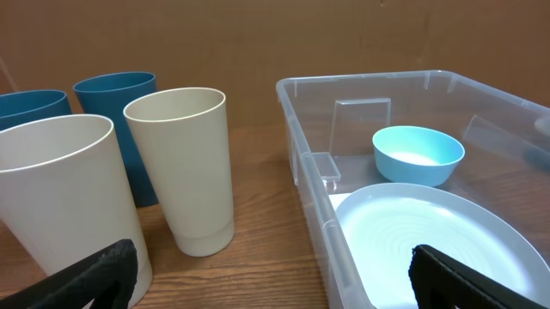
1. Between the pale blue bowl located at [418, 154] and the image centre, which has the smaller pixel x-coordinate, the object or the centre?
the centre
2. With the least rotation, the arm should get the plate located at [396, 215] off the edge of the image. Should the camera yaw left or right?
left
